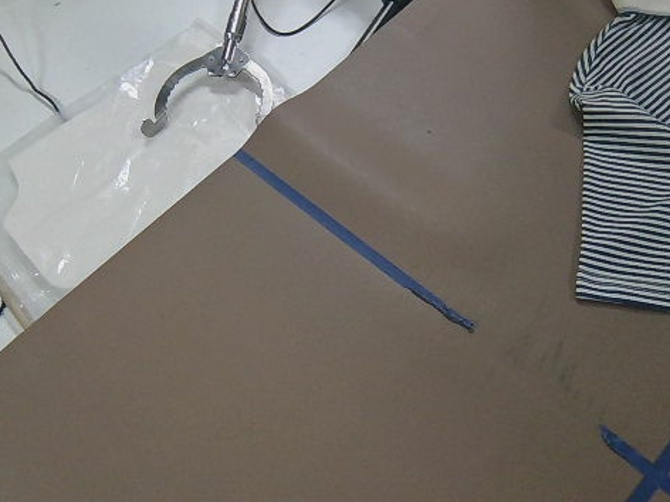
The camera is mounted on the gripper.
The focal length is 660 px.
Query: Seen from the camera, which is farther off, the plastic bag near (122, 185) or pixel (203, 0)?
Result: pixel (203, 0)
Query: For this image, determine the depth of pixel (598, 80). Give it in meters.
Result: 0.567 m
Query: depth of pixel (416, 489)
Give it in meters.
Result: 0.421 m
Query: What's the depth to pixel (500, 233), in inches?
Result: 19.9 in
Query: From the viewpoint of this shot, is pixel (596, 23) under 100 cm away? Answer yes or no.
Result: yes
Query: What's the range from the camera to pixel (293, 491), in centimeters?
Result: 42.9 cm
